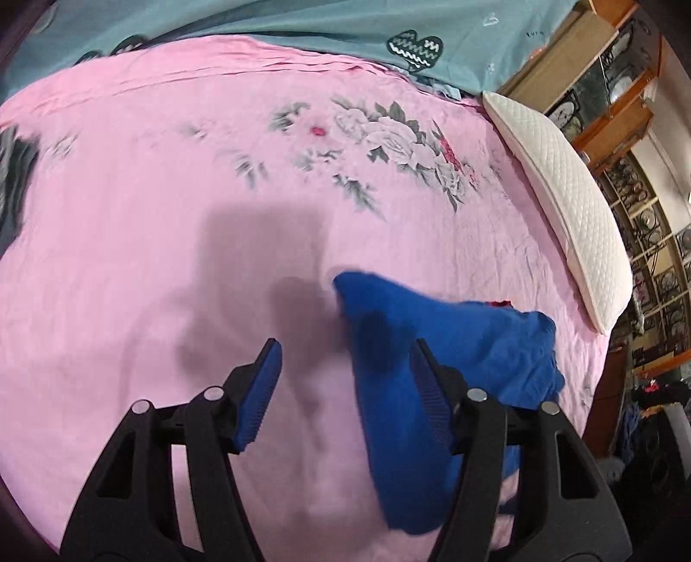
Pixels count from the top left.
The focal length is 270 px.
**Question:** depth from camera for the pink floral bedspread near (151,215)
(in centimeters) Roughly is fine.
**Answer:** 17 centimeters.

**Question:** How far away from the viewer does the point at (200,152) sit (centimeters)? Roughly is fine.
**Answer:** 20 centimeters.

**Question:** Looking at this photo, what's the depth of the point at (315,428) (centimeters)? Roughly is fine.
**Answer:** 16 centimeters.

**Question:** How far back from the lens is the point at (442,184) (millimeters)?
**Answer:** 337 millimeters.

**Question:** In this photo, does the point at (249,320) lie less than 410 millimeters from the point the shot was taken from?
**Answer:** Yes.

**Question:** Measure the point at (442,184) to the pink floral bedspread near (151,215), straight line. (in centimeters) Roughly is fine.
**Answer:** 34 centimeters.

